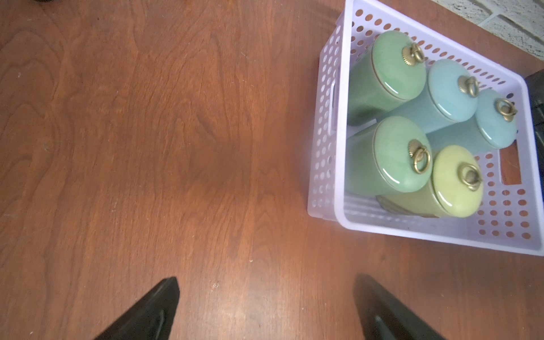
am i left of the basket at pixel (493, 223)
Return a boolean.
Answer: true
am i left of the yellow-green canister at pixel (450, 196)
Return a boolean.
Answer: true
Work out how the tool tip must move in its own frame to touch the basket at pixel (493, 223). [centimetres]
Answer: 36.4 centimetres right, 11.7 centimetres down, 17.6 centimetres forward
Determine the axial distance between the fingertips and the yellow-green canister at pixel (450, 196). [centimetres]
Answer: approximately 11.4 centimetres
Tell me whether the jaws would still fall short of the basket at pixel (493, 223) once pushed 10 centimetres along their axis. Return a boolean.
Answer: true
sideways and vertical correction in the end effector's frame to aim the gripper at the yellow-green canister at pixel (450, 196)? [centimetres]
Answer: 20.1 centimetres right, 2.8 centimetres down
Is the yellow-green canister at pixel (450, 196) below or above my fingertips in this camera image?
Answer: above
